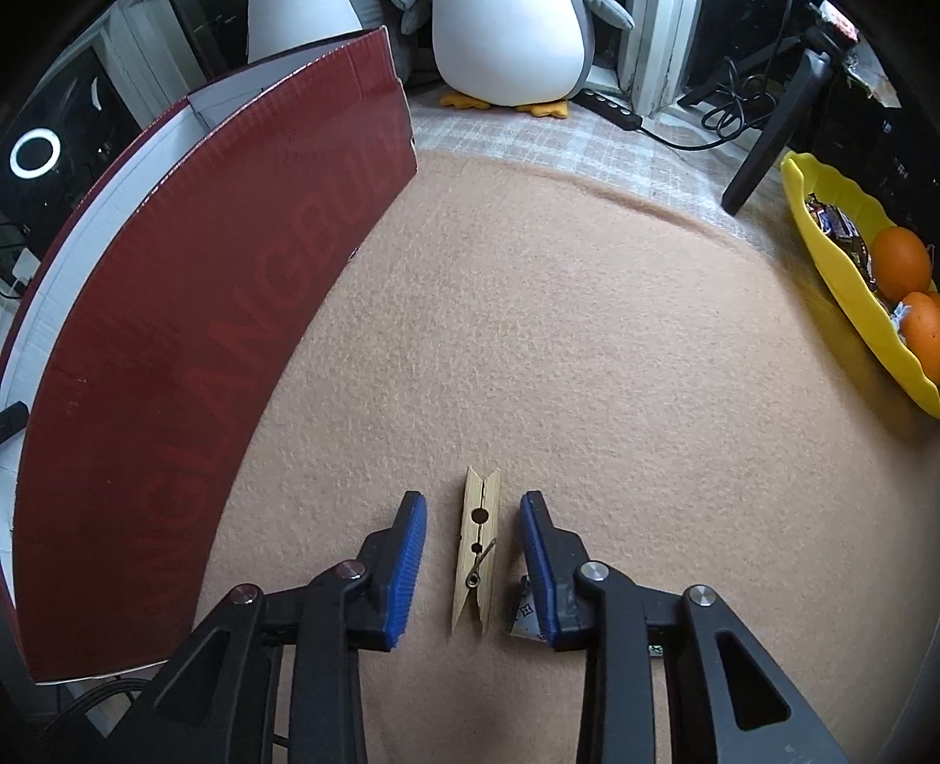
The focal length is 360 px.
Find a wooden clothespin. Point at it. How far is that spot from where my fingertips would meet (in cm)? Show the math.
Where the fingertips would meet: pixel (474, 508), depth ~ 12.9 cm
Wooden clothespin: pixel (481, 494), depth ~ 12.0 cm
Forward = object depth - fingertip depth = 12.0 - 12.9 = -0.9 cm
Right of the fingertips ~ 0.2 cm
Down from the fingertips ~ -0.8 cm
Straight-line distance = sqrt(forward**2 + right**2 + down**2) = sqrt((-0.9)**2 + 0.2**2 + (-0.8)**2) = 1.2 cm
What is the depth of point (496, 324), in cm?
15.2
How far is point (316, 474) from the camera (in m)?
0.137
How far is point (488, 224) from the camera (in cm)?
17.1
